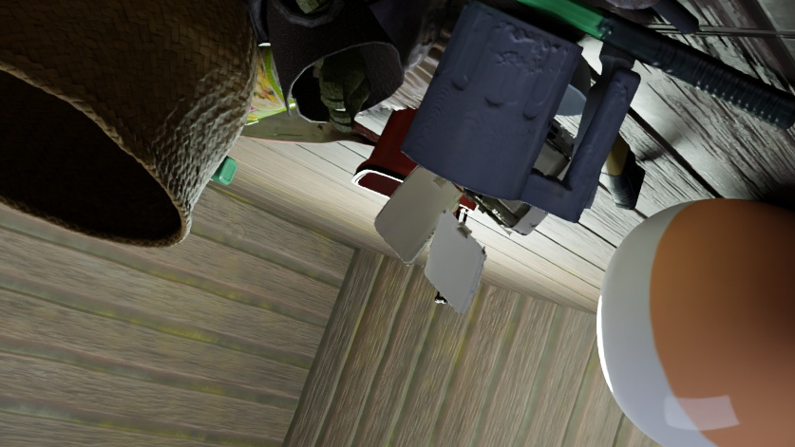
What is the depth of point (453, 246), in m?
0.72
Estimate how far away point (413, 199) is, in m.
0.83
